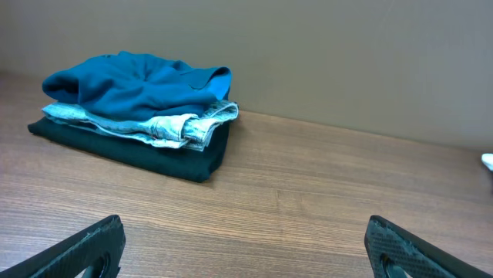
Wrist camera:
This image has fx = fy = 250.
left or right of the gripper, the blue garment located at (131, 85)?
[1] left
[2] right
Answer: [1] left
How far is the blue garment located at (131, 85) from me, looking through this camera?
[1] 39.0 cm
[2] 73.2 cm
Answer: [1] 39.0 cm
